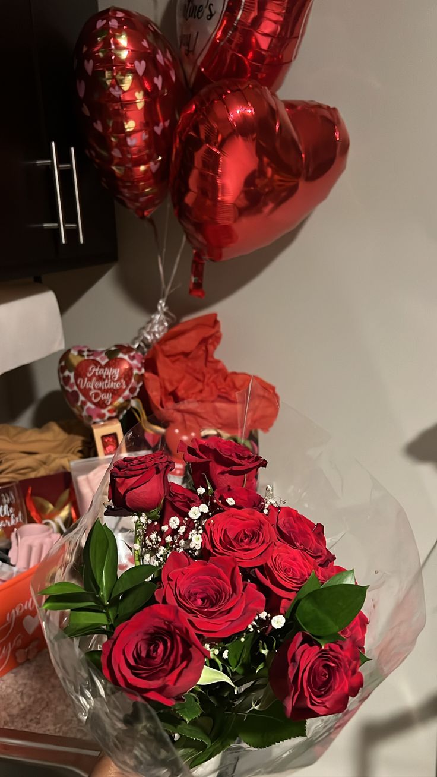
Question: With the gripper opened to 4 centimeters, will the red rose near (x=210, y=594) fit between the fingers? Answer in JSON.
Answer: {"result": false}

